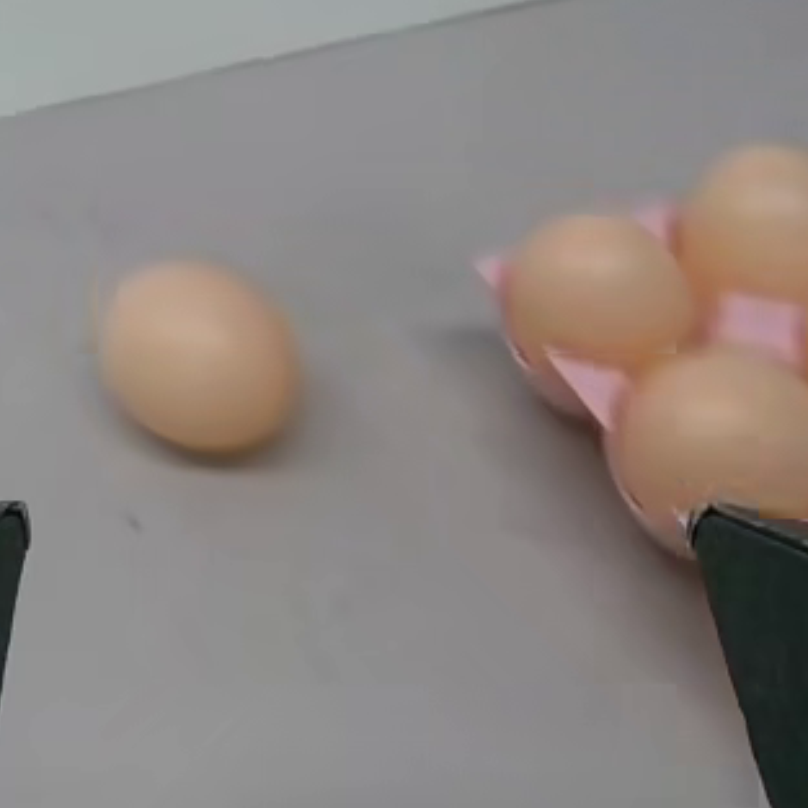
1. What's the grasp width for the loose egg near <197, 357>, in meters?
roughly 0.042 meters
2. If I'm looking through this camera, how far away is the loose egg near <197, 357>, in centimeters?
roughly 20.8 centimeters
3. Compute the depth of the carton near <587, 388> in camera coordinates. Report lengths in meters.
roughly 0.209 meters
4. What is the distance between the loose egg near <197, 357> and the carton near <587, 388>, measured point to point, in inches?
roughly 3.1 inches
